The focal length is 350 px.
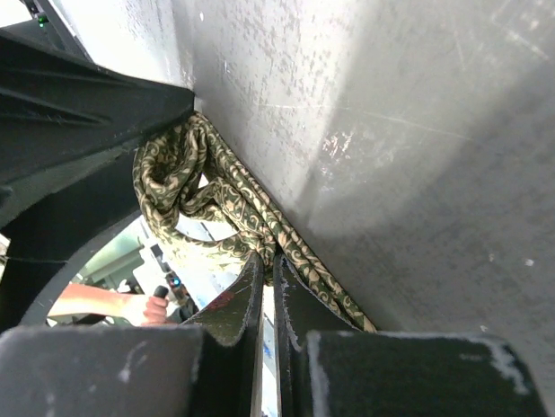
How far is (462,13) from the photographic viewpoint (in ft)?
0.153

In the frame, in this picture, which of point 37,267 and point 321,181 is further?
point 37,267

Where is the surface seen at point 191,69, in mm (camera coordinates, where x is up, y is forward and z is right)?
(54, 137, -33)

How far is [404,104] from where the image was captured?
0.203 ft

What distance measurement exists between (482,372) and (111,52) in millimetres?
283

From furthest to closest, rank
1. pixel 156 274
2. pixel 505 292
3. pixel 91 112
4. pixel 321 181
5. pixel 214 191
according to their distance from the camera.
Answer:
pixel 156 274, pixel 214 191, pixel 91 112, pixel 321 181, pixel 505 292

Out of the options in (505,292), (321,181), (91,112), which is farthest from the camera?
(91,112)

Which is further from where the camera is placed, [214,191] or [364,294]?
[214,191]

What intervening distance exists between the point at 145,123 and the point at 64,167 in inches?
1.25

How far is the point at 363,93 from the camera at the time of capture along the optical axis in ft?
0.226

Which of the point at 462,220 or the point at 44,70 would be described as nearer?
the point at 462,220

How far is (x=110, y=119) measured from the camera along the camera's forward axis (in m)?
0.127

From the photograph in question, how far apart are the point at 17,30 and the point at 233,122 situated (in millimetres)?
381

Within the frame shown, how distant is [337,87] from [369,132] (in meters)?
0.012

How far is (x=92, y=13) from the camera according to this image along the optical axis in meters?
0.237

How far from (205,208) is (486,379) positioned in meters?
0.131

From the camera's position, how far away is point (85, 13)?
9.99 inches

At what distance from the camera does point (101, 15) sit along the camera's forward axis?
0.711ft

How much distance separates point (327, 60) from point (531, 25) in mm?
38

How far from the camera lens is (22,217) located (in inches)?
6.14

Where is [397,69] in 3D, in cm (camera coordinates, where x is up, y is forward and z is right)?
(2.4, 6.0, 2.0)

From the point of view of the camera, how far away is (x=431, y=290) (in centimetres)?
8.1

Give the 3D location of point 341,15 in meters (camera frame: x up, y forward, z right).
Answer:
(0.035, 0.064, 0.012)
